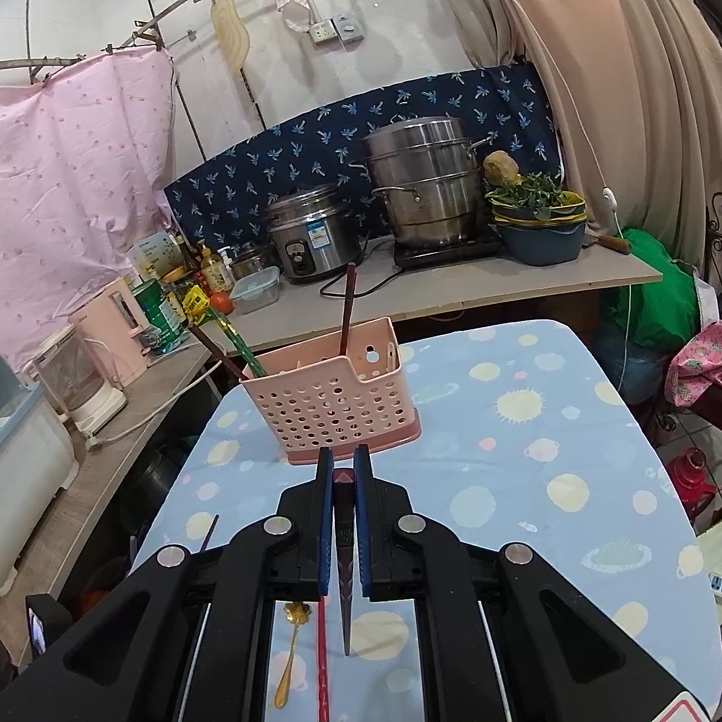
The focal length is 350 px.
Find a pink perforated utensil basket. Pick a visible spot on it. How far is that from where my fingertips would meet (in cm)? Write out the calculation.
Where the fingertips would meet: at (347, 467), depth: about 12.9 cm
Pink perforated utensil basket: at (315, 397), depth: about 39.0 cm
Forward = object depth - fingertip depth = 39.0 - 12.9 = 26.1 cm
Right of the fingertips: about -3.4 cm
Down from the fingertips: about -0.9 cm
Total distance = sqrt(forward^2 + right^2 + down^2) = sqrt(26.1^2 + (-3.4)^2 + (-0.9)^2) = 26.3 cm
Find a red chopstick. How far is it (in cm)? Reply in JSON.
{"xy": [321, 610], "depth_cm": 27.4}
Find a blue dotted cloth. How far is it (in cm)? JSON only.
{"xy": [529, 450], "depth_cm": 34.4}
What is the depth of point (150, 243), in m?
1.08
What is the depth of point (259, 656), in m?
0.04
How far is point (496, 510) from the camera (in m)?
0.30
